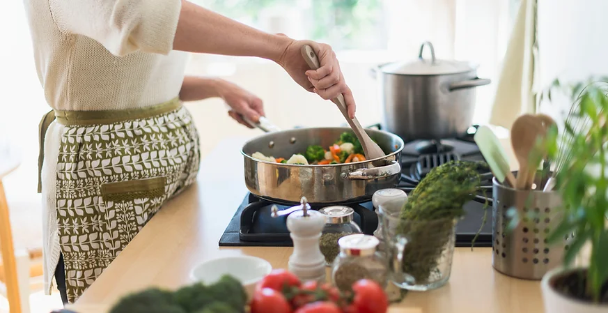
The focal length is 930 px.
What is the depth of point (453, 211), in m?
1.44
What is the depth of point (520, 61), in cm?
231.8
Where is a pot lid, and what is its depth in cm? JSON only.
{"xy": [427, 65], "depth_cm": 215.1}
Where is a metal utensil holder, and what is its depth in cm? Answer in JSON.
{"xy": [528, 231], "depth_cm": 148.2}
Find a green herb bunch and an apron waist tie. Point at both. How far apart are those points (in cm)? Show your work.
Green herb bunch: pixel (435, 215), depth: about 144.1 cm
Apron waist tie: pixel (95, 120), depth: about 190.8 cm
Difference in the image plane: about 65.5 cm
Depth difference = 190.8 - 144.1 = 46.7 cm
Straight-line distance = sqrt(difference in the image plane^2 + depth difference^2) = sqrt(65.5^2 + 46.7^2) = 80.4 cm
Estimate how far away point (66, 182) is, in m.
1.91
